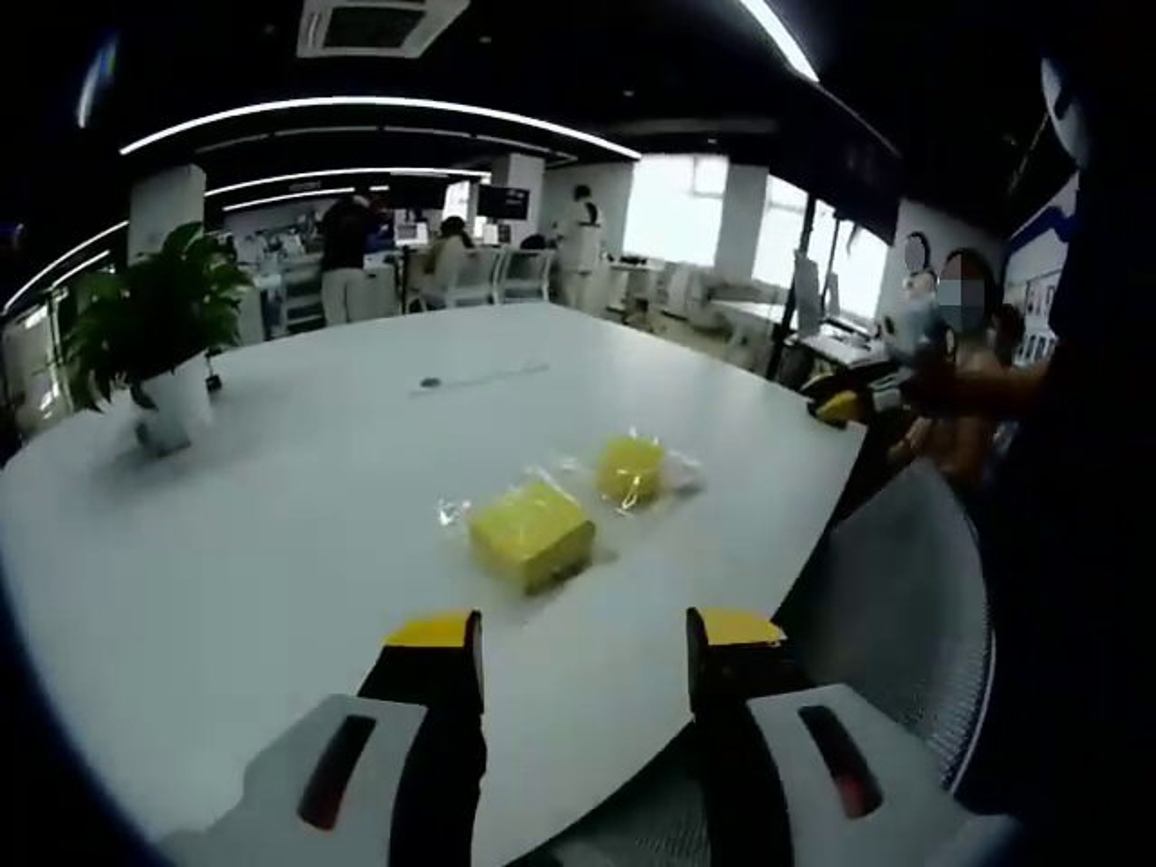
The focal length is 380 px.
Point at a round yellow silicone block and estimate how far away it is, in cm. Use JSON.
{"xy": [627, 479], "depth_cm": 39.1}
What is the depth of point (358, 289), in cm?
235.0
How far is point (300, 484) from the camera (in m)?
0.344
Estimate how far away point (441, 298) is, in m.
2.474
